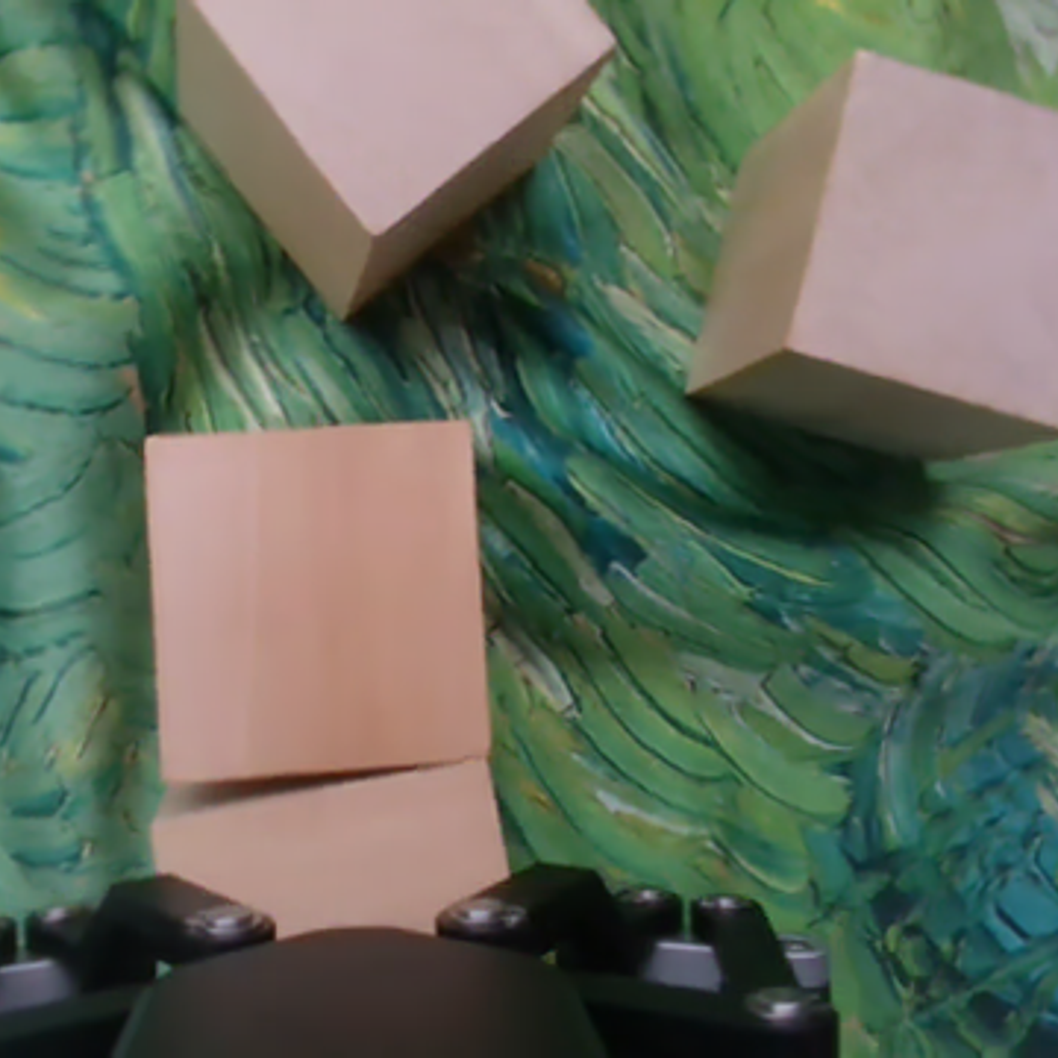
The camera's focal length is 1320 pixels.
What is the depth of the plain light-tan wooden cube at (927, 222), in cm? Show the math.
Real size: about 7.6 cm
Endpoints: (877, 447), (960, 80)
Size in the image = sqrt((960 - 877)^2 + (447 - 80)^2) = 376 px
Distance = focal length * real size / size in the image = 1320 * 7.6 / 376 = 26.7 cm
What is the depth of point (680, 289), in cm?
29.9
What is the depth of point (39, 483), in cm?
27.0
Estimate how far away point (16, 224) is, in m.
0.278
